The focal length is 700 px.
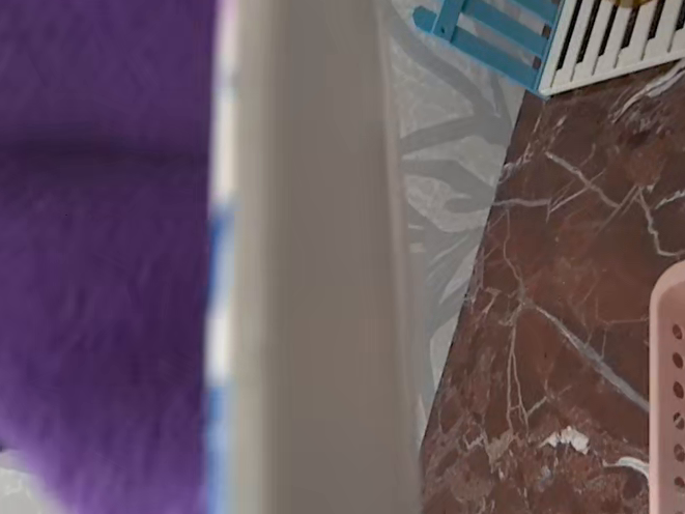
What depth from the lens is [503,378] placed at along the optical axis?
2.080 feet

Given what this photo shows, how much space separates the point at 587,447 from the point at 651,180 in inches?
7.63

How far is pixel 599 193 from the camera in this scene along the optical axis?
583 mm

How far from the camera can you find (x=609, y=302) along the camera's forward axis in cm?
53.4

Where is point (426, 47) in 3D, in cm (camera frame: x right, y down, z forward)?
(10.0, -23.3, 80.0)

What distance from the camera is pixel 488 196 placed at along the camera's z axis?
827mm

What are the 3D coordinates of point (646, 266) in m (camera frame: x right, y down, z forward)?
(0.224, 0.005, 0.507)

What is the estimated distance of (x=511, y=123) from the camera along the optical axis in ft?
2.73

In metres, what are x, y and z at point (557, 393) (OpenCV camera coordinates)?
(0.171, 0.098, 0.557)

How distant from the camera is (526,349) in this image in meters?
0.61

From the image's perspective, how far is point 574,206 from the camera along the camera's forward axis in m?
0.61

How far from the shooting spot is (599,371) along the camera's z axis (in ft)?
1.71

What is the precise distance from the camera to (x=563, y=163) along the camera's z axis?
0.65 m
